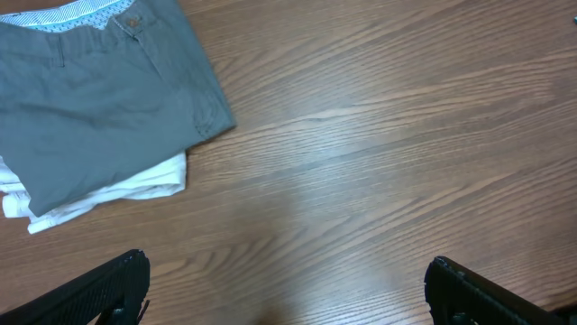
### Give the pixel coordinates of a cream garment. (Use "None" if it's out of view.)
(x=117, y=191)

